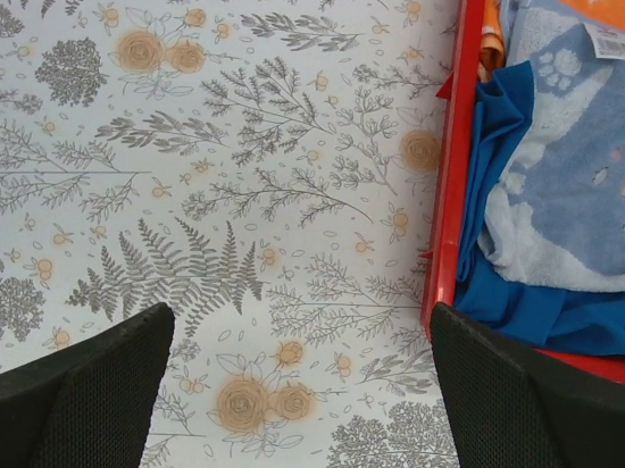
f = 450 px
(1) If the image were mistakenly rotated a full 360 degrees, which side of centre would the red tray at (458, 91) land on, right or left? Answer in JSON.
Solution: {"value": "right"}
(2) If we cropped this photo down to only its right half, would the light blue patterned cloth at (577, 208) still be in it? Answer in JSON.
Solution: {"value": "yes"}
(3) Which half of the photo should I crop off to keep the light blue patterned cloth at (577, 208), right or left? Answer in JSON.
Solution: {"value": "left"}
